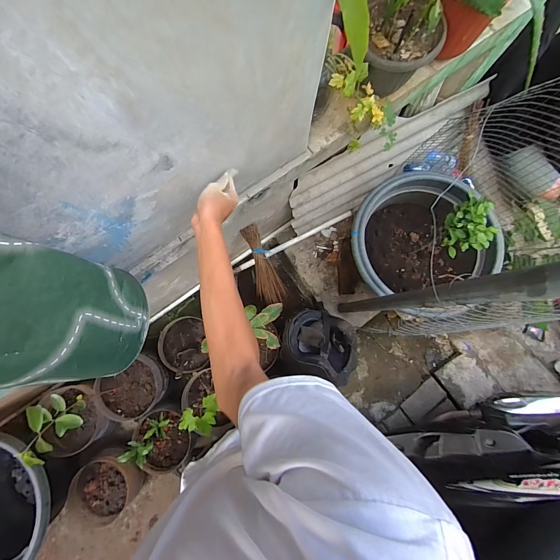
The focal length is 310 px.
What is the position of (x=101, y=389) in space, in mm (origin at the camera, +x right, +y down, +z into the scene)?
(-721, 438, 1219)

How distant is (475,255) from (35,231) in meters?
1.315

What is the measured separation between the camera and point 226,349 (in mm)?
445

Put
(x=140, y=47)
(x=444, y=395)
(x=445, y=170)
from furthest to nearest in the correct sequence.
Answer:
(x=444, y=395)
(x=445, y=170)
(x=140, y=47)

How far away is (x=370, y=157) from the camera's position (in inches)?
45.91

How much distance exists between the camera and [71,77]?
273 millimetres

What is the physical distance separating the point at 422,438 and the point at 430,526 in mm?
1143

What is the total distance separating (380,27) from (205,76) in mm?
576

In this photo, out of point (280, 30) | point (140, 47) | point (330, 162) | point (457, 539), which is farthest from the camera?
point (330, 162)

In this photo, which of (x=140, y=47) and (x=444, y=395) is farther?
(x=444, y=395)

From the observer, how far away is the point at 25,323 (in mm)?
370

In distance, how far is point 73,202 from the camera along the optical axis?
422 millimetres

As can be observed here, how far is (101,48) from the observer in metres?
0.267

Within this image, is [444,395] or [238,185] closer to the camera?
[238,185]

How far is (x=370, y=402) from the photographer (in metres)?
1.513

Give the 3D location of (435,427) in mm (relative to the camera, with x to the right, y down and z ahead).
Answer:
(631, 596, 1325)

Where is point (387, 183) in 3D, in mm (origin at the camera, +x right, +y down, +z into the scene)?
(386, -354, 1122)

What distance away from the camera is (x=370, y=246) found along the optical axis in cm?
122.8

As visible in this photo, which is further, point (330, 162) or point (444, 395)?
point (444, 395)

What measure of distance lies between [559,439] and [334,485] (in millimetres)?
1413

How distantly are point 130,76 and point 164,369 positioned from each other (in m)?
1.208

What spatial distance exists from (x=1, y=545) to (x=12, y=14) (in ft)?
6.474

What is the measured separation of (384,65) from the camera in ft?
2.190
